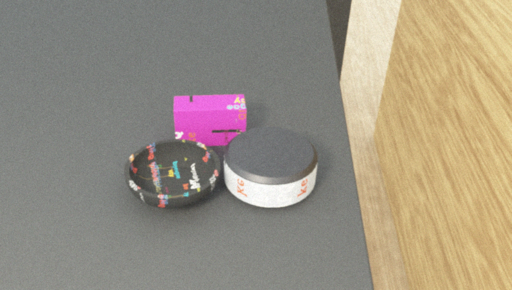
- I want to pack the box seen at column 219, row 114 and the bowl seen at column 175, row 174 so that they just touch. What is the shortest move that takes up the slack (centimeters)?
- 2 centimeters.
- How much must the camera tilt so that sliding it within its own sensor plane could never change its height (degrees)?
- 54 deg.
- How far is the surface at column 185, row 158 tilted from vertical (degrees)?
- 40 deg.
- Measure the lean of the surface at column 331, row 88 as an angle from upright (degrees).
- 90 deg.
